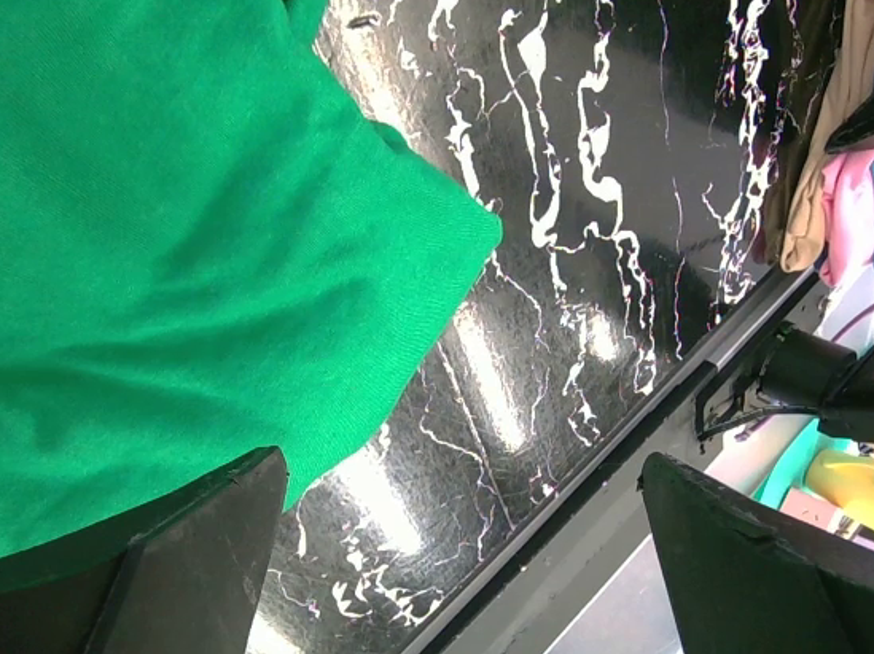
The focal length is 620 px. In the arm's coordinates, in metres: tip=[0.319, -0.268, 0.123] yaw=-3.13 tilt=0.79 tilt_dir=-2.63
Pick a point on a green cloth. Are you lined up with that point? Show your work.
Green cloth: pixel (218, 269)
Where the gripper would land if it went straight down: (331, 365)
Gap right in the image ≈ -0.026 m
Gap up in the image ≈ 0.034 m
Image right, in the arm's axes = (cos(yaw), sin(yaw)) = (cos(-3.13), sin(-3.13)) = (-1.000, -0.012)
Image up, in the arm's axes = (-sin(yaw), cos(yaw)) = (0.012, -1.000)
Move = gap right × image right + gap up × image up = -0.026 × (-1.000, -0.012) + 0.034 × (0.012, -1.000) = (0.026, -0.034) m
Target = tip + move = (0.319, -0.268) + (0.026, -0.034) = (0.345, -0.302) m
Distance to move = √(0.026² + (-0.034)²) = 0.043 m
Lined up (within 0.02 m)? 0.043 ≥ 0.02, so no
